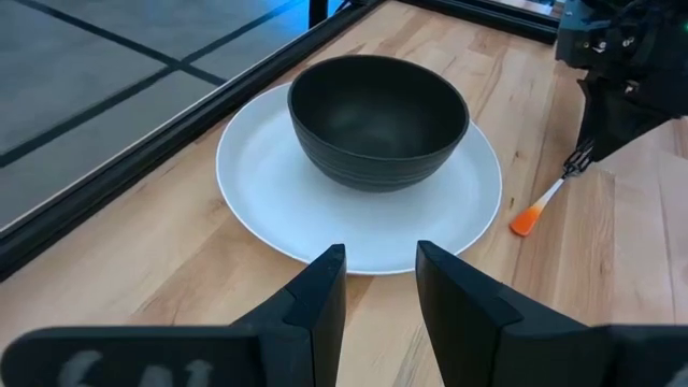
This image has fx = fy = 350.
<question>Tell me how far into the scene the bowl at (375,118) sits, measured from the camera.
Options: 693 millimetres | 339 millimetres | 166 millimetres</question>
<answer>339 millimetres</answer>
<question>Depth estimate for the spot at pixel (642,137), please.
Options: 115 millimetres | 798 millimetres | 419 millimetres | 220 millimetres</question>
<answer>419 millimetres</answer>
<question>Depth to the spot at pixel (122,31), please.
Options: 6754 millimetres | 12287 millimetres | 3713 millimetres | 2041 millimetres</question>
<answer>2041 millimetres</answer>
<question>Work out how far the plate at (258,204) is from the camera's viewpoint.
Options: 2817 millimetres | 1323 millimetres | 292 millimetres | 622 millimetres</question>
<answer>292 millimetres</answer>
